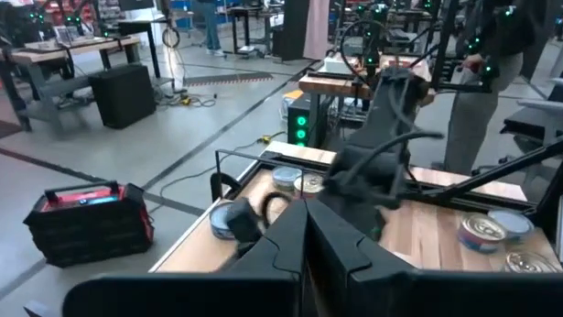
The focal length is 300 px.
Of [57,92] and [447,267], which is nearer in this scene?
[447,267]

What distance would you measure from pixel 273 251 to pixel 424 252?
0.668m

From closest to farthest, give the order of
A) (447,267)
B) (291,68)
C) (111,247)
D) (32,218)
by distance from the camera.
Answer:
(447,267)
(32,218)
(111,247)
(291,68)

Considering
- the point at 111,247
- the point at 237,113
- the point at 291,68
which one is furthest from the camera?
the point at 291,68

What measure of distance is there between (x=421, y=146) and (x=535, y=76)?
2698mm

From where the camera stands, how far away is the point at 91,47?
2.883 metres

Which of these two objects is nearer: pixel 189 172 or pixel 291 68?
pixel 189 172

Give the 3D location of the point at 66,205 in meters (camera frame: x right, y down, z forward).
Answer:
(-1.092, 0.239, 1.480)

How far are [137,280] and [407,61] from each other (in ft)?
7.795

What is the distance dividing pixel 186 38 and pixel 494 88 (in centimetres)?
593.0

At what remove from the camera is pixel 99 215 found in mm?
1527

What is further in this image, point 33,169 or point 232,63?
point 232,63

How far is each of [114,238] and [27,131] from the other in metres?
2.511

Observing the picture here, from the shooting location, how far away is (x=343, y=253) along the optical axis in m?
0.066

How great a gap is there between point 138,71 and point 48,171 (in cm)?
138.0

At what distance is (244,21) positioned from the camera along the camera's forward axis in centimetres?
565.0

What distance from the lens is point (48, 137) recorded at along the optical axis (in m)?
3.038

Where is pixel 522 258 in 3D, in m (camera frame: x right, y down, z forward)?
(0.475, 0.198, 0.577)

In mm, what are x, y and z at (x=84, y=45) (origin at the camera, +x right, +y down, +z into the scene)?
(-1897, -1089, 2830)

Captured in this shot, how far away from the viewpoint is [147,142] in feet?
9.773

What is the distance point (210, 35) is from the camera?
5.593 metres

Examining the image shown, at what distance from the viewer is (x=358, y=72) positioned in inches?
76.64

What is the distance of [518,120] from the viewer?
82.94 inches
